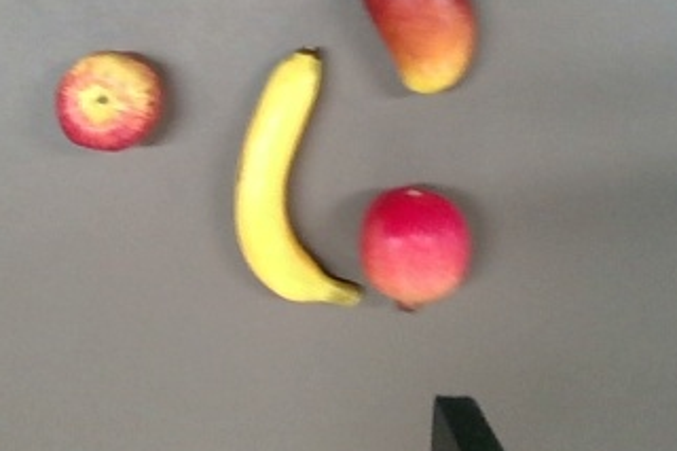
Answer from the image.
Prompt: Does the apple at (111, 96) measure narrower than 3 centimeters? Reply YES or NO.
Response: NO

Prompt: left or right: which way does the red fruit at (415, 233) go to reach the banana?
Response: left

Prompt: Relative to where the apple is in the frame, is the red fruit at (415, 233) up or down?
Response: down

Prompt: For grasp planning: is the width of the red fruit at (415, 233) less than 10 centimeters? Reply YES or NO.
Response: YES

Prompt: Can you tell me if the red fruit at (415, 233) is right or left of the apple in this shot?
Response: right

